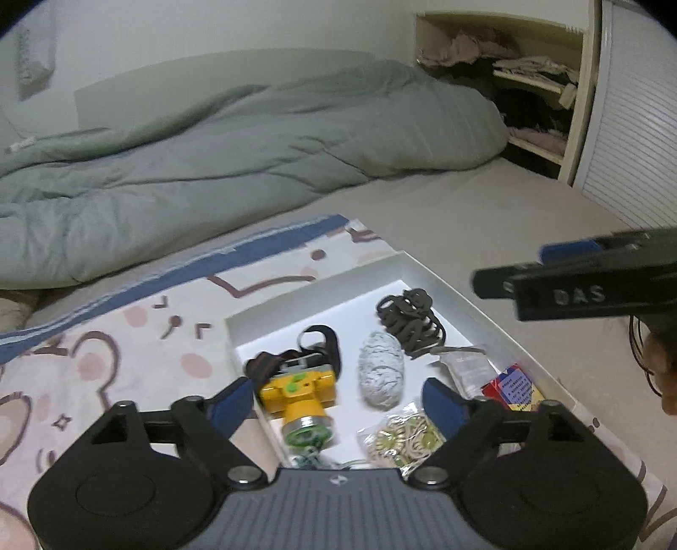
Which of point (452,145) and point (471,215) is the camera farther from? Reply in plain English. -> Looks like point (452,145).
Depth-wise, point (575,404) or point (441,130): which comes first? Reply in plain English. -> I'd say point (575,404).
Guess how far point (217,208) is from the lens. Give it in centimetres. Reply in plain English. -> Its depth is about 57 cm.
Need depth of point (149,157) from the camera. Give it in centimetres. Reply in plain English. -> Approximately 56 cm.
Need depth of point (427,100) from the camera. Give it in centimetres. Reply in plain English. -> Roughly 87 cm.
